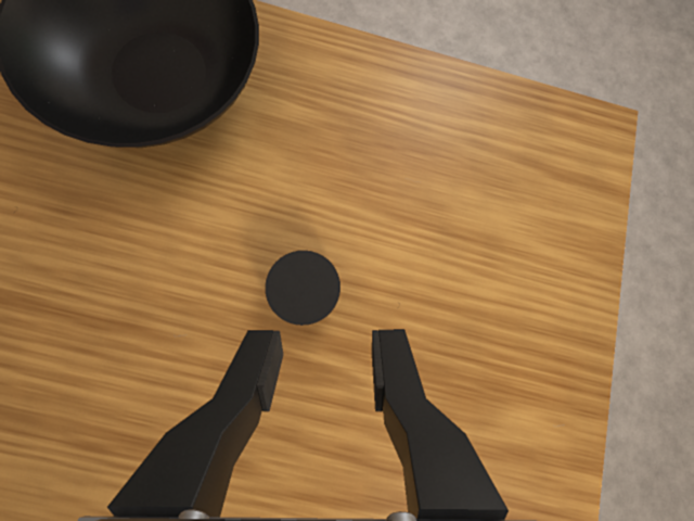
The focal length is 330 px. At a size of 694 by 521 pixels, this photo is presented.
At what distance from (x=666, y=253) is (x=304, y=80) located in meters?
1.418

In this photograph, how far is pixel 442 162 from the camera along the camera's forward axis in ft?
0.995

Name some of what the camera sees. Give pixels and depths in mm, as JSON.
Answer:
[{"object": "bowl", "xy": [127, 65], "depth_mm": 287}, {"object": "cap", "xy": [303, 288], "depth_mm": 252}]

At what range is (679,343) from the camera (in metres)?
1.087

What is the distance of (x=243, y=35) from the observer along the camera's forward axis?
0.902 ft

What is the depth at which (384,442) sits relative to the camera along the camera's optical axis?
0.859 feet

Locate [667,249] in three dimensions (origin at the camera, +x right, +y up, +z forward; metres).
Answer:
(1.108, 0.039, 1.136)

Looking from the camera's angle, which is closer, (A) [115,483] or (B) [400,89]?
(A) [115,483]

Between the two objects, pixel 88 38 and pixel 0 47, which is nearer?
pixel 0 47

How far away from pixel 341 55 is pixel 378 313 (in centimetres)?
24.2

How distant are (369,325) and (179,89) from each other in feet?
0.861

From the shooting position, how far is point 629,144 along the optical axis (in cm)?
32.4

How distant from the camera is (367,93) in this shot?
0.307 metres

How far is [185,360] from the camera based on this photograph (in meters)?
0.258

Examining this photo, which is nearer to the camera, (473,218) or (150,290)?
(150,290)

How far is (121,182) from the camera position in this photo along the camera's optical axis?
27.5 cm

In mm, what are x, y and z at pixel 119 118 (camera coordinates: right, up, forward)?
(-190, 119, 275)

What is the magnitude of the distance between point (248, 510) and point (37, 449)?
161mm
